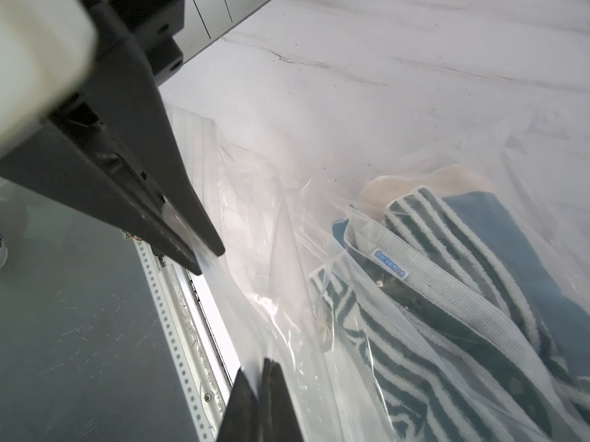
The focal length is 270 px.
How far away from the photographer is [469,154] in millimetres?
394

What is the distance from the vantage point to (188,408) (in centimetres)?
33.2

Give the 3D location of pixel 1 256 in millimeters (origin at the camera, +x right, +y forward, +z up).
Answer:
(-545, 430, -62)

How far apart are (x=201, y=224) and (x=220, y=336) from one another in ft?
0.953

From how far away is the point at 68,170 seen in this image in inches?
2.90

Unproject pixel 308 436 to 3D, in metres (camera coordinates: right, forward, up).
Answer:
(0.013, 0.298, -0.222)

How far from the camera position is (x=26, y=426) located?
0.346m

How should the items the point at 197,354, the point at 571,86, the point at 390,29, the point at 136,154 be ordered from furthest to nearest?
1. the point at 390,29
2. the point at 571,86
3. the point at 197,354
4. the point at 136,154

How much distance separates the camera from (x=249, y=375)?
0.274 feet

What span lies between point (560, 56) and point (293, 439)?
568mm

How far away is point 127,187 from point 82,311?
440 mm

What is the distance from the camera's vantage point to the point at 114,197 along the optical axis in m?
0.087

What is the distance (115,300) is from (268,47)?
499mm

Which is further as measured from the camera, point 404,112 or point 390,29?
point 390,29

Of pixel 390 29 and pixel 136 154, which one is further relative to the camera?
pixel 390 29

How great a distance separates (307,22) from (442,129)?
1.017 ft

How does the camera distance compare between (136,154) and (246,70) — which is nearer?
(136,154)

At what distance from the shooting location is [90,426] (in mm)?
337

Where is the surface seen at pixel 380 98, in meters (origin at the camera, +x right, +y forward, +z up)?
(0.128, 0.442, 0.176)

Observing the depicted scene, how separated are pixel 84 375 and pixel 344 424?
0.372 m

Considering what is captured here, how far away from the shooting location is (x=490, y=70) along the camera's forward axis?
0.432 meters

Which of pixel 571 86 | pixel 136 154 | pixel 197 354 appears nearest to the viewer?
pixel 136 154

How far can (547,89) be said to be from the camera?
0.410m
